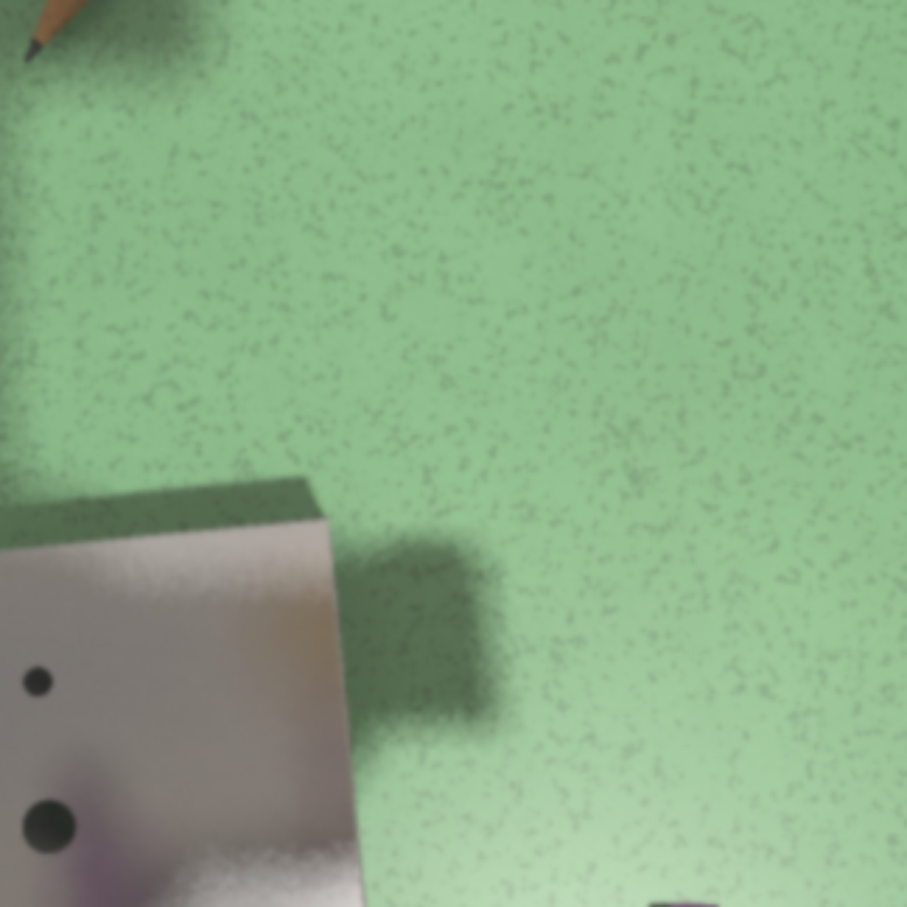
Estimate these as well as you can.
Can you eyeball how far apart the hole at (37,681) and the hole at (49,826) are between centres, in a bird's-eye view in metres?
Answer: 0.02 meters
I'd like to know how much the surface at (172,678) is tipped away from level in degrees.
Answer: 0 deg
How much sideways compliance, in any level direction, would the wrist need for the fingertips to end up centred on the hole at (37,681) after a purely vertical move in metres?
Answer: 0.04 meters
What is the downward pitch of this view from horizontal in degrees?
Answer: 82 deg
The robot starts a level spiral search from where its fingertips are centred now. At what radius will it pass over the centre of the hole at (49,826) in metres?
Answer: 0.03 meters
